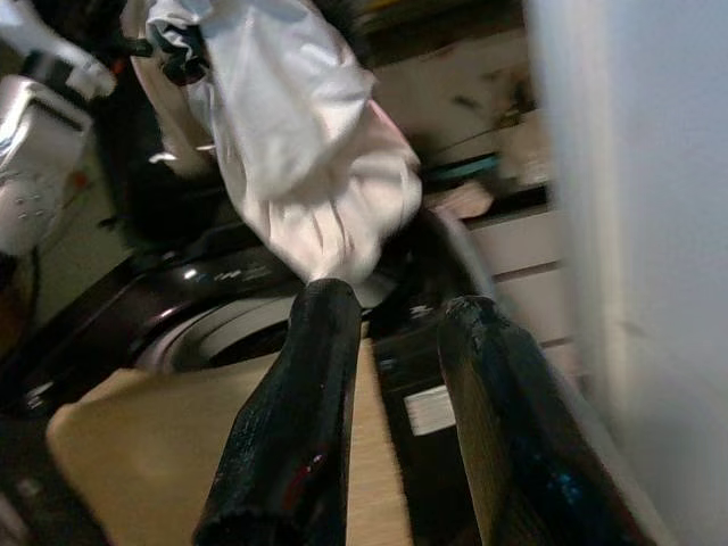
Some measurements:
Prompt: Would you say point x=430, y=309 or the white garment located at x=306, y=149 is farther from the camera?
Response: point x=430, y=309

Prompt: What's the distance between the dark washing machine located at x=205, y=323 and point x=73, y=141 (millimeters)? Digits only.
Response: 354

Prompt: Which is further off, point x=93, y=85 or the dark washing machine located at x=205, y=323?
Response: dark washing machine located at x=205, y=323

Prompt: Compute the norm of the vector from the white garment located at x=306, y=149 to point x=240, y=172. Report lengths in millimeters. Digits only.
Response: 67

